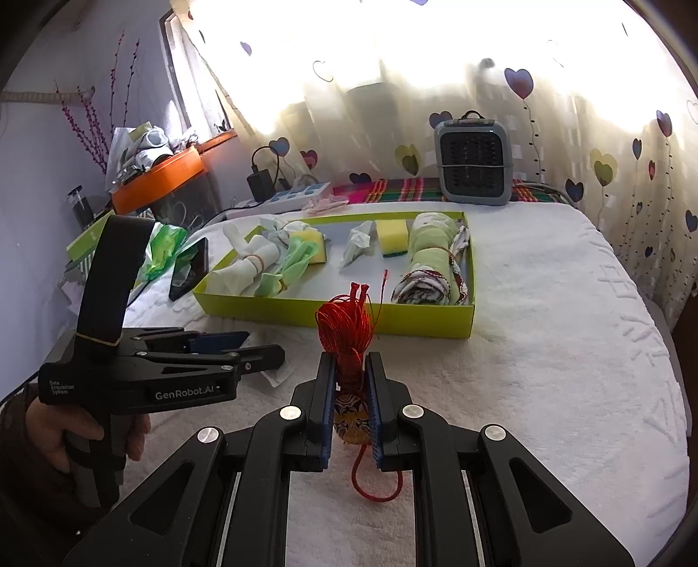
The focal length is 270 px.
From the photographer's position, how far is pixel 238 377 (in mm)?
151

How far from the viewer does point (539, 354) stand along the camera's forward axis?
15.3 centimetres

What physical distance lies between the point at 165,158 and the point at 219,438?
2.196 ft

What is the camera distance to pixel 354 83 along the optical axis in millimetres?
419

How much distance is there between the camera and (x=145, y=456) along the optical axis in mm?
150

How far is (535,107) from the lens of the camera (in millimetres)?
313

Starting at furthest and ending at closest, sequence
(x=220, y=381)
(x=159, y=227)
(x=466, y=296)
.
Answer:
1. (x=159, y=227)
2. (x=466, y=296)
3. (x=220, y=381)

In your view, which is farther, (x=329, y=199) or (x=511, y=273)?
(x=329, y=199)

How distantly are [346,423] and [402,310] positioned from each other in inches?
3.57

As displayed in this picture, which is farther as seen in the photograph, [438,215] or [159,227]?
[159,227]

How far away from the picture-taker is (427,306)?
0.171 meters

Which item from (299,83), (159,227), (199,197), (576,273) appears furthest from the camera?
(199,197)

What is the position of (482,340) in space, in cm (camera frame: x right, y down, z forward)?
(10.0, 3.5, 17.8)

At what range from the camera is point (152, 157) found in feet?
1.516

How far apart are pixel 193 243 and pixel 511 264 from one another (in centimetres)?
56.2

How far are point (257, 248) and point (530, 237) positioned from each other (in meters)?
0.321

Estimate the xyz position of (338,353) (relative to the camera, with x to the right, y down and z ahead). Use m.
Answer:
(-0.004, 0.027, 0.117)

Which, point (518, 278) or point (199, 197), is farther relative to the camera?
point (199, 197)

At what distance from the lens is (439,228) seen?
0.710ft

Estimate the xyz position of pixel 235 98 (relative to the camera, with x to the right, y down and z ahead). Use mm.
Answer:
(-255, -442, 455)

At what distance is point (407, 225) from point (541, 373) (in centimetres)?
20.7

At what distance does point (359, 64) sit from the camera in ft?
1.266

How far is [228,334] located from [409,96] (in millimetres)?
488
